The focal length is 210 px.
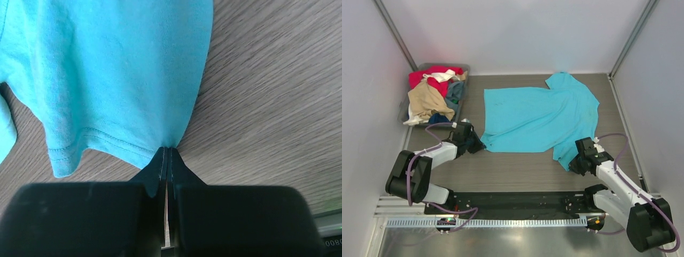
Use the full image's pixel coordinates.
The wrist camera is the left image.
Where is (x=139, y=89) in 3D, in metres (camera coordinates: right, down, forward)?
(-0.019, -0.024, 0.127)

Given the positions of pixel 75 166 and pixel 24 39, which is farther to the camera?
pixel 75 166

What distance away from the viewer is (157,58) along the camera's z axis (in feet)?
0.373

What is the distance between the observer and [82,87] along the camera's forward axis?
0.137 metres

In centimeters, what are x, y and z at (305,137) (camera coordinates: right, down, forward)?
(7.7, 0.5, 12.0)

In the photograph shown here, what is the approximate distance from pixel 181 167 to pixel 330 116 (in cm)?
8.4

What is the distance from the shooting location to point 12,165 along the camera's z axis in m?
0.220

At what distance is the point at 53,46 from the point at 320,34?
13.6cm

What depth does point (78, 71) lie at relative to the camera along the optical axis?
0.431ft

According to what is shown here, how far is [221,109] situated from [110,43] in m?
0.073

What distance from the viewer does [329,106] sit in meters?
0.108

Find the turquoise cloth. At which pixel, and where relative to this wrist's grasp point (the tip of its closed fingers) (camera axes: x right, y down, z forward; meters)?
(107, 75), offset (-0.037, -0.050, -0.021)

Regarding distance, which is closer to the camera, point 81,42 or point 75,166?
point 81,42

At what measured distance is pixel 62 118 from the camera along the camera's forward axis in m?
0.137

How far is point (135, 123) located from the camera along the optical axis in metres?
0.143

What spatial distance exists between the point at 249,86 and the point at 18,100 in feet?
0.562

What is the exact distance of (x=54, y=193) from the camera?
0.112 ft

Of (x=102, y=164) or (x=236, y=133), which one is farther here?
(x=102, y=164)
